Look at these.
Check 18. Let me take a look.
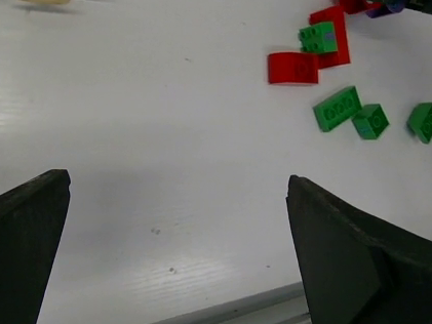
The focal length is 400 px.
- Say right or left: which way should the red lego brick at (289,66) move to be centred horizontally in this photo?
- Left.
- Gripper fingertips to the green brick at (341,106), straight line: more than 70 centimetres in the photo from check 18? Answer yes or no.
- No.
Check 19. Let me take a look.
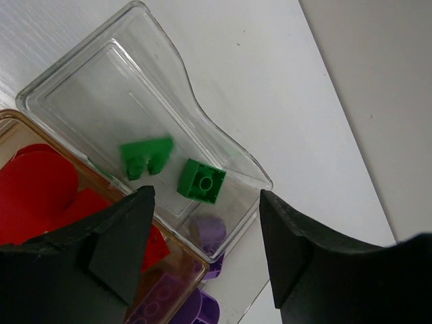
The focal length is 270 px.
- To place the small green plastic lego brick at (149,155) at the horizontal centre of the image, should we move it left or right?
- Right.
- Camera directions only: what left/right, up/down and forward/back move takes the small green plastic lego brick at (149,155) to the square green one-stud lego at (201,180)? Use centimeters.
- Right by 4.2 centimetres, down by 2.2 centimetres and forward by 1.1 centimetres.
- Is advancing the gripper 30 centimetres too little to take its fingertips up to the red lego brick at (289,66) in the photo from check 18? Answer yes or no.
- No.
